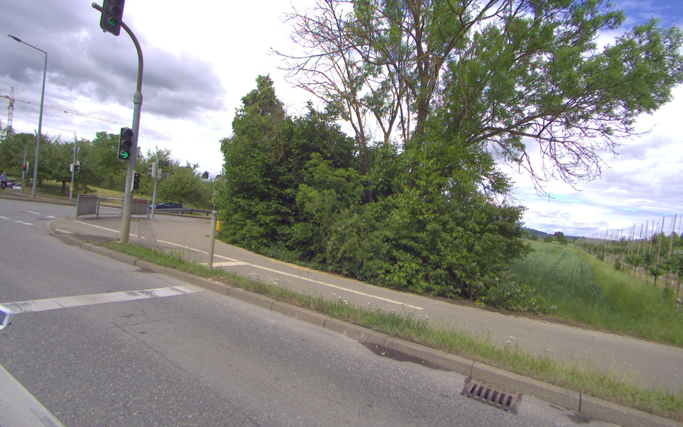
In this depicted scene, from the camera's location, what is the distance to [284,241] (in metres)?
14.0

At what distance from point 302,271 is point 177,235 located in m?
7.22

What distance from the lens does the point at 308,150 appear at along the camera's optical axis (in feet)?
44.9

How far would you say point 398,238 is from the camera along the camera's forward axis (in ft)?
35.1

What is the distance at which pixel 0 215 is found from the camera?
46.3ft

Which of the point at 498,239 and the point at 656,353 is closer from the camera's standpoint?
the point at 656,353

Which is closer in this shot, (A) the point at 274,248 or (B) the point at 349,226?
(B) the point at 349,226

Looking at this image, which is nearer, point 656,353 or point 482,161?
point 656,353

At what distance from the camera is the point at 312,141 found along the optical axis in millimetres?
13567

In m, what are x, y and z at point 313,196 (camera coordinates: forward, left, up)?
(10.85, 0.90, 0.78)

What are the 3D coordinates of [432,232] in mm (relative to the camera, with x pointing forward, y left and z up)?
(10134, -2591, -272)

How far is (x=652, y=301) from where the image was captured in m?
12.1

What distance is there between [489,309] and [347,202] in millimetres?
5561

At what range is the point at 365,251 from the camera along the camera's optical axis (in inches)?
421

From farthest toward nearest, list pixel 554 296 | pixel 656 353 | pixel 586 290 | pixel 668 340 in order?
1. pixel 586 290
2. pixel 554 296
3. pixel 668 340
4. pixel 656 353

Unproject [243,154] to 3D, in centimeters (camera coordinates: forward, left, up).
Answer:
(1477, 418, 279)

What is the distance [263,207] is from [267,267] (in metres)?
3.31

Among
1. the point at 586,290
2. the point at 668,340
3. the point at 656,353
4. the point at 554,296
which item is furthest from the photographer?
the point at 586,290

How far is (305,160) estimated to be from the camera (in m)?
13.8

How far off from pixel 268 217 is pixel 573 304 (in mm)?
9914

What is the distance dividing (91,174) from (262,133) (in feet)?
118

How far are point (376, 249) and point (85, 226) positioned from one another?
37.4 ft

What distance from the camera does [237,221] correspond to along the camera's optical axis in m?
13.8
